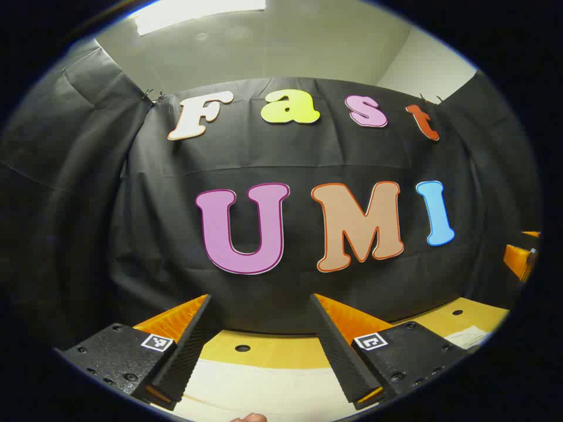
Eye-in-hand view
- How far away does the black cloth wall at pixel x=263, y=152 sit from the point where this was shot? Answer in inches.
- 24.5 inches
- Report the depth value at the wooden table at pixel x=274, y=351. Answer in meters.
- 0.460 meters
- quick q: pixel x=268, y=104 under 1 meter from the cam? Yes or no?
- Yes
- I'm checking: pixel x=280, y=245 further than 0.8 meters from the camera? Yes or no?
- No
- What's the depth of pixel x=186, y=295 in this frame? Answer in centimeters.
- 56.4 centimeters
